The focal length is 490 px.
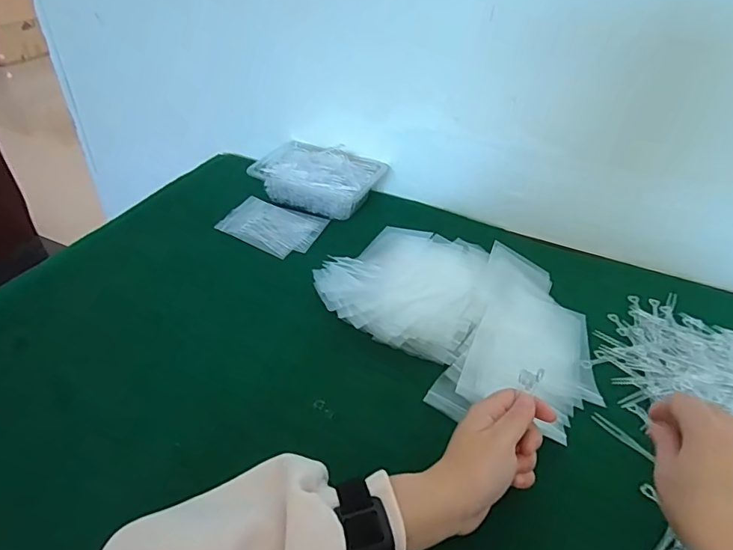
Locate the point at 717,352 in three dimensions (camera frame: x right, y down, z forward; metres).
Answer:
(0.364, 0.080, 0.513)

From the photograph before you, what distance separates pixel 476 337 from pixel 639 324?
8.09 inches

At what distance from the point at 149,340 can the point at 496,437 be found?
481 mm

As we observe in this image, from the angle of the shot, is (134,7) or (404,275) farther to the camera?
(134,7)

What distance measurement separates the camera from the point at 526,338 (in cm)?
51.1

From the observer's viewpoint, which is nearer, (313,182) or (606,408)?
(606,408)

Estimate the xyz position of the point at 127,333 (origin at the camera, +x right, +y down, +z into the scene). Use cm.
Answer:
(-30.9, 7.5, 62.4)

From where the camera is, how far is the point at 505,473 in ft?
1.155

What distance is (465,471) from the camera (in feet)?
1.130

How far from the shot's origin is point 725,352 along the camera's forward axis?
513 millimetres

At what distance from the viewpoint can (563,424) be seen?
45.0cm

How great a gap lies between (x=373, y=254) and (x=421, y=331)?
138 millimetres

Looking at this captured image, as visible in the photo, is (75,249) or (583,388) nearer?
(583,388)

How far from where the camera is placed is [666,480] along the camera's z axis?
33.3 cm

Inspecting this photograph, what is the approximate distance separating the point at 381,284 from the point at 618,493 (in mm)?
295

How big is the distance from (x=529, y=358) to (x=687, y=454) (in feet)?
0.602

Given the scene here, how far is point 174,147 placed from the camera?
1.096 meters

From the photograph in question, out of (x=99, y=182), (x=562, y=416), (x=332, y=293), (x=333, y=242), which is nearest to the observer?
(x=562, y=416)

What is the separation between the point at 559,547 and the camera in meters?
0.442

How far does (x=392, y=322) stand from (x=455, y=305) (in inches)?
2.81

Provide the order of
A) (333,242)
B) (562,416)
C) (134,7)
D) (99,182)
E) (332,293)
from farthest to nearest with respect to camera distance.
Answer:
(99,182) → (134,7) → (333,242) → (332,293) → (562,416)

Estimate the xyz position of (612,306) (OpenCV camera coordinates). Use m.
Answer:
(0.290, 0.037, 0.580)

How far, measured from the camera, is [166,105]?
3.401 feet
